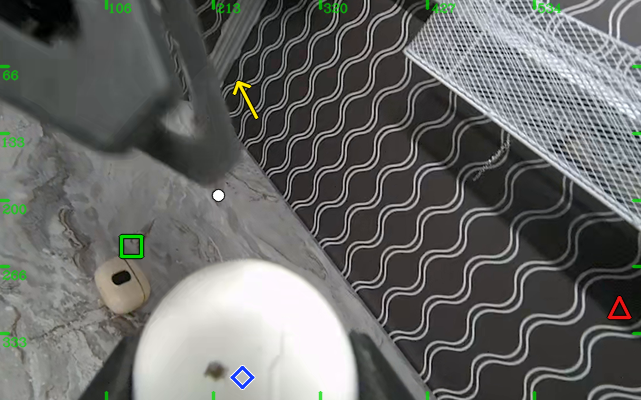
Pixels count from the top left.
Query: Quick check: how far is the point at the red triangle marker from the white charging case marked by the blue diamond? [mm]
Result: ~555 millimetres
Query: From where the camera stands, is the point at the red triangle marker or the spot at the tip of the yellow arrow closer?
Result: The point at the red triangle marker
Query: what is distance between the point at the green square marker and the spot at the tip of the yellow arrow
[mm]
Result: ~482 millimetres
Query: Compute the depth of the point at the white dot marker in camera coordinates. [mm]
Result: ~578 millimetres
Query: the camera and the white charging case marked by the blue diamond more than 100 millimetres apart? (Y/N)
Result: N
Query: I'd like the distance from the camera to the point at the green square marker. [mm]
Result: ~412 millimetres
